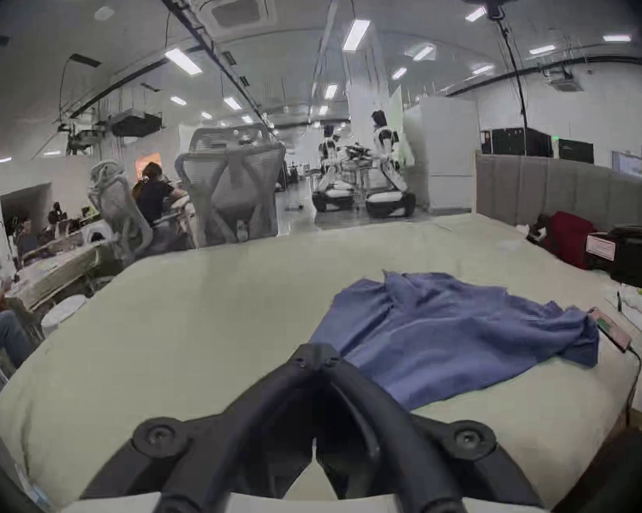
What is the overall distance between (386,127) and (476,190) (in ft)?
6.764

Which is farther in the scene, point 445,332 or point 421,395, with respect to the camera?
point 445,332

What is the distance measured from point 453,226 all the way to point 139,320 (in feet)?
4.102

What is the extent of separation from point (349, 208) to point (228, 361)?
3642 mm

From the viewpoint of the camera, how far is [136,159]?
4.848m

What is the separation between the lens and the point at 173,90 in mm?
4477

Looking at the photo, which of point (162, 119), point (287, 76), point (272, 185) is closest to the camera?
point (272, 185)

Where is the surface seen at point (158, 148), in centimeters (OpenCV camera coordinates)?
(-480.8, -321.5, 493.4)

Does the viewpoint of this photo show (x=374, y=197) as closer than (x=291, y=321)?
No

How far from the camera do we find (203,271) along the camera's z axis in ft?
2.432

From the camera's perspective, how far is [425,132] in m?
2.577

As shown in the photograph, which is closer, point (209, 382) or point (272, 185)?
point (209, 382)

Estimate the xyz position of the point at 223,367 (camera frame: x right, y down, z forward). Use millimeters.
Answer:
(-169, 196, 334)

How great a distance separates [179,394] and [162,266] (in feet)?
2.485

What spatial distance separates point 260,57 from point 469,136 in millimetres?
5939

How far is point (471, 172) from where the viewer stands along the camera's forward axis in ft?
8.886

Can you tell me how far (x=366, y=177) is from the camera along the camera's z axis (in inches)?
147.01

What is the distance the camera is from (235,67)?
4.829m

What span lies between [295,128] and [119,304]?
7597 mm

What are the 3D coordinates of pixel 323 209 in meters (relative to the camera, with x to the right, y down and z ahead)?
(0.046, -0.802, 3.759)

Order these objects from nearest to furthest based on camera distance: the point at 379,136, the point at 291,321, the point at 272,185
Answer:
the point at 291,321, the point at 272,185, the point at 379,136

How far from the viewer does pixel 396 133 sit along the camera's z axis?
8.482 feet

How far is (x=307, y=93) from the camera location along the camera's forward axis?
6107 mm
